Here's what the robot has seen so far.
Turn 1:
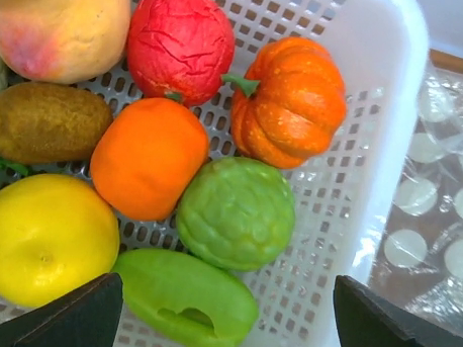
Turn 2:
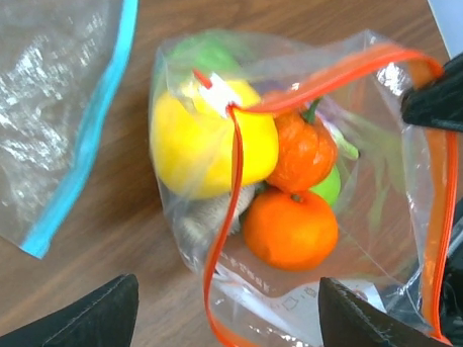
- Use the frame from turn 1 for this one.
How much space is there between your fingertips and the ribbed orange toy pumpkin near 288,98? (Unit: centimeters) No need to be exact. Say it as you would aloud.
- Twelve centimetres
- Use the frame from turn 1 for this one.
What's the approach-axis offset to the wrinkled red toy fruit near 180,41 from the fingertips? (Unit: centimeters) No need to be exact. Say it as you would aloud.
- Fourteen centimetres
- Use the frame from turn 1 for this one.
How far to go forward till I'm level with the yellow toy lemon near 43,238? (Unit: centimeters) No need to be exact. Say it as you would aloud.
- Five centimetres
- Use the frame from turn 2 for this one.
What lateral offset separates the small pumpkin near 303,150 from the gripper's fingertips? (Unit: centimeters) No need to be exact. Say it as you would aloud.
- Five centimetres to the right
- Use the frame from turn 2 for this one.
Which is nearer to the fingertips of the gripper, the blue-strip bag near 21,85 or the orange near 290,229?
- The orange
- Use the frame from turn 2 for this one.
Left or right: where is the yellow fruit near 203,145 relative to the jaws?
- Left
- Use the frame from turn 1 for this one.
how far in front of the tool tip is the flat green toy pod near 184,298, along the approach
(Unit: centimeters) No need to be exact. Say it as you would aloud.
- Four centimetres
